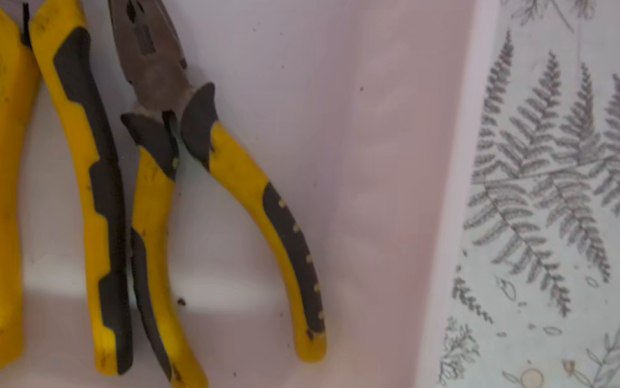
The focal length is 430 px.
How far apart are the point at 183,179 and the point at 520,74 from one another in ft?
0.426

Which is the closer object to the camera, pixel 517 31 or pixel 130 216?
pixel 130 216

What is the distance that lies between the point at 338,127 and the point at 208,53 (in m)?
0.054

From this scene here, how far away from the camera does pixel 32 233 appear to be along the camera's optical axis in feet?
0.480

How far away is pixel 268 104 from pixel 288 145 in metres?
0.016

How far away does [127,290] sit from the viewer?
14.0cm

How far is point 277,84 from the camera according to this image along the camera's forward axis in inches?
6.19

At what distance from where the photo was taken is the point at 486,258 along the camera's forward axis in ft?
0.548

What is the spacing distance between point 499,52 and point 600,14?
3.9 cm

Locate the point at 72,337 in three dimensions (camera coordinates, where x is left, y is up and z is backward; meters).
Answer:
(0.089, -0.050, -0.148)

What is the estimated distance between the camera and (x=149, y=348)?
0.152 meters

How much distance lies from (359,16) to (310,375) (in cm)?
12.5

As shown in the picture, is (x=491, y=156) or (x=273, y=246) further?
(x=491, y=156)

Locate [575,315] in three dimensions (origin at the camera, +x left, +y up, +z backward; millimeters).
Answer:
(-97, -42, -171)

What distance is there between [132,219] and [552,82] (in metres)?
0.159

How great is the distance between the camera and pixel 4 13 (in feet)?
0.425

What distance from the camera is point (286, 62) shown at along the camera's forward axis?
158 millimetres

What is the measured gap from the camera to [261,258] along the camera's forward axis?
156 millimetres

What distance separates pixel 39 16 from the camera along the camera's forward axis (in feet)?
0.424

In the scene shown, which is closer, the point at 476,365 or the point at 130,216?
the point at 130,216

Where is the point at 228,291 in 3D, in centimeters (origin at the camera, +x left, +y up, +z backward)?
(3.1, -3.4, -15.4)
